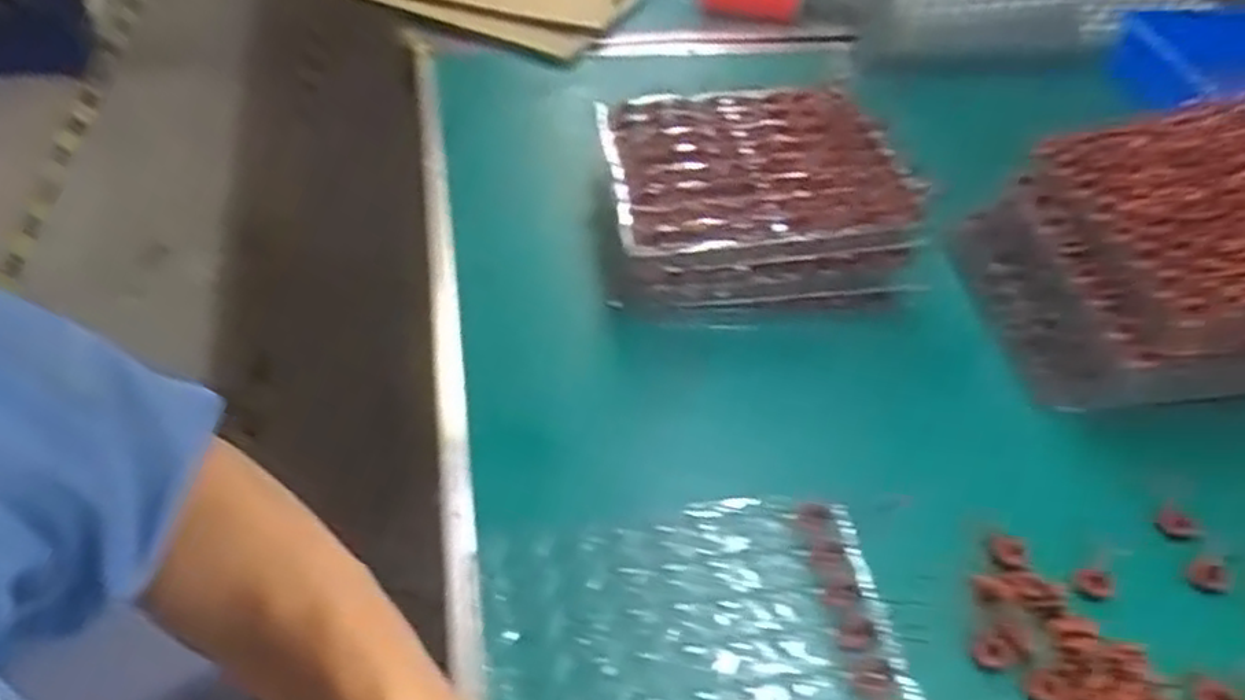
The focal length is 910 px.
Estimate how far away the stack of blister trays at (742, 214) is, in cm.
94.0
